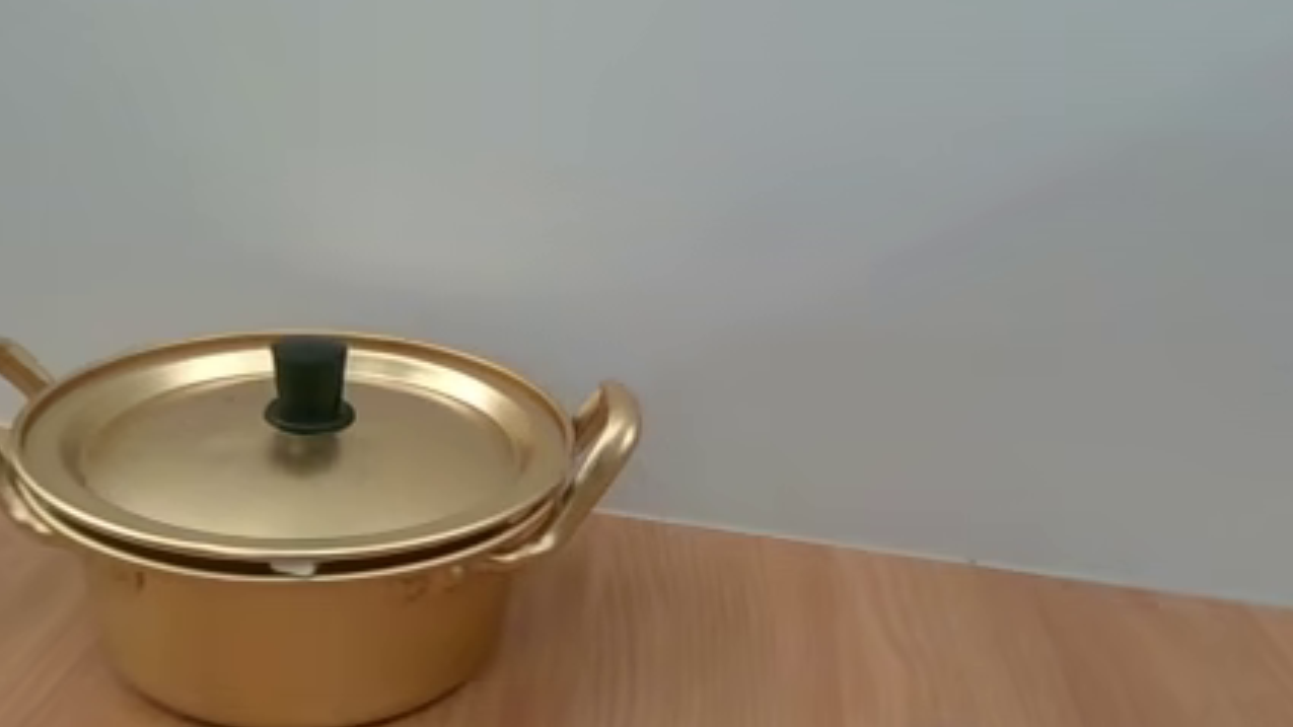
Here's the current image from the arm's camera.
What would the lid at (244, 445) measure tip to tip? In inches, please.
Roughly 6.5in at its longest.
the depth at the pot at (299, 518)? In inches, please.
Its depth is about 13.1in.
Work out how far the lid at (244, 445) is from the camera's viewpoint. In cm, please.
I'd say 36.7cm.
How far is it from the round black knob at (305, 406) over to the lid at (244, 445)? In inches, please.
Straight line: 0.9in.
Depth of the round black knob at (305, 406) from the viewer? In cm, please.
Approximately 37.3cm.
